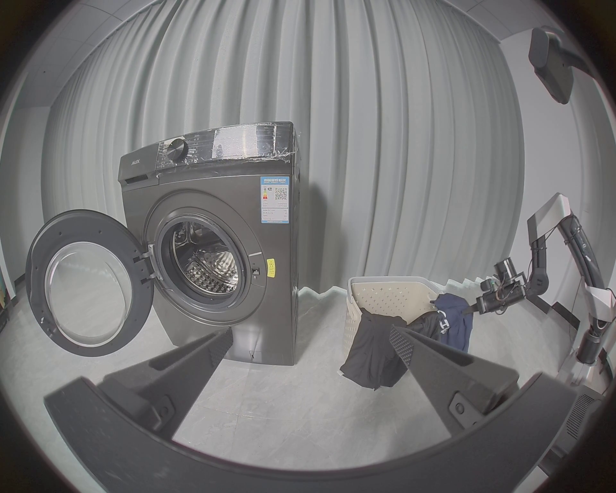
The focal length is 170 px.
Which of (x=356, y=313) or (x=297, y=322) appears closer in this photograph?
(x=356, y=313)

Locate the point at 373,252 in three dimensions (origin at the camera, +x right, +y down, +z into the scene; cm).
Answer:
(42.1, 4.4, 102.8)

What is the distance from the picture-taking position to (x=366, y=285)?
0.659m

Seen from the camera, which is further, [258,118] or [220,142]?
[258,118]

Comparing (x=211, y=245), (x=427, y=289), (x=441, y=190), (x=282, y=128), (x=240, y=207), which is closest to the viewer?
(x=282, y=128)

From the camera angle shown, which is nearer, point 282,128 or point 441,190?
point 282,128

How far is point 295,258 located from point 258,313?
0.690 feet

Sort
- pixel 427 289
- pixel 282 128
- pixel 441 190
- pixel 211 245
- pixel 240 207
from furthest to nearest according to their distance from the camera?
pixel 441 190 > pixel 211 245 > pixel 427 289 > pixel 240 207 > pixel 282 128

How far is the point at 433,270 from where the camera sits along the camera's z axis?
107.7 cm

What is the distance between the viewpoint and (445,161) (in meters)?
0.790

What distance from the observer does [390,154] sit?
0.815 metres

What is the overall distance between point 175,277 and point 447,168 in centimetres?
151.1

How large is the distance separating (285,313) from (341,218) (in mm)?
679

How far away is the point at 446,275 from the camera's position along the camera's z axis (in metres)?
1.075

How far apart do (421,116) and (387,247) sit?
0.849 m

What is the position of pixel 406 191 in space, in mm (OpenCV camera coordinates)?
(604, -333, 902)

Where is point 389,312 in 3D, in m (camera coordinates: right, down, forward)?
(0.381, 0.313, 0.699)

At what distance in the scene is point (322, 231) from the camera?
94.6 centimetres

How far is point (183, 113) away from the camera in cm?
67.3

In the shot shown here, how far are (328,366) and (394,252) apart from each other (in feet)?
2.618

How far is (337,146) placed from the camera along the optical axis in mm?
792

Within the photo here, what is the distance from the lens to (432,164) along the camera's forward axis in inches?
32.46

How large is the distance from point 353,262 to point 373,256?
0.453 feet
